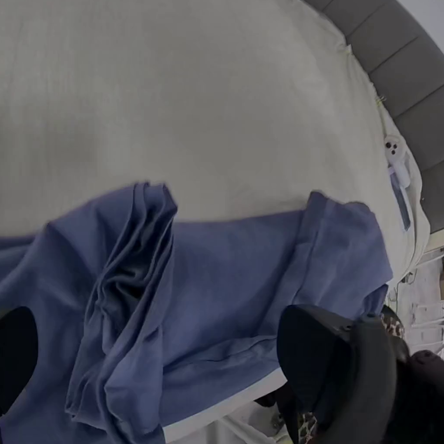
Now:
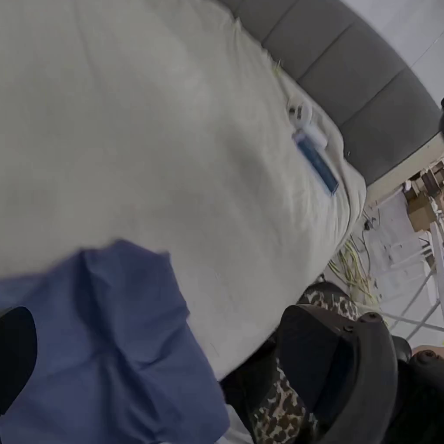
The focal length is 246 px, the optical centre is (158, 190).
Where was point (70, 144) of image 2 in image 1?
[240, 116]
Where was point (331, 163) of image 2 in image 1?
[409, 204]
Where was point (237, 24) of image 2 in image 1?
[348, 49]
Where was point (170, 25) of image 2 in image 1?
[300, 34]
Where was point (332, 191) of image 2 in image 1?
[405, 229]
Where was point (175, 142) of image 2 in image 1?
[313, 144]
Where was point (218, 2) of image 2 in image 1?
[333, 22]
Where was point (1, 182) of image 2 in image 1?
[180, 130]
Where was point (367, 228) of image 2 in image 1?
[403, 281]
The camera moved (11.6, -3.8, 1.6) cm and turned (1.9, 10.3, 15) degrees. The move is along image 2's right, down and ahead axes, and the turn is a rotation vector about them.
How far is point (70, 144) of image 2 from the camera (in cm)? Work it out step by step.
Match in image 1: (240, 116)
Lens distortion: too large to triangulate
Depth by eye ~ 25.2 cm
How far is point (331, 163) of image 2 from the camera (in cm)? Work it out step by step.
Match in image 1: (409, 204)
Lens distortion: too large to triangulate
Depth by eye ~ 48.0 cm
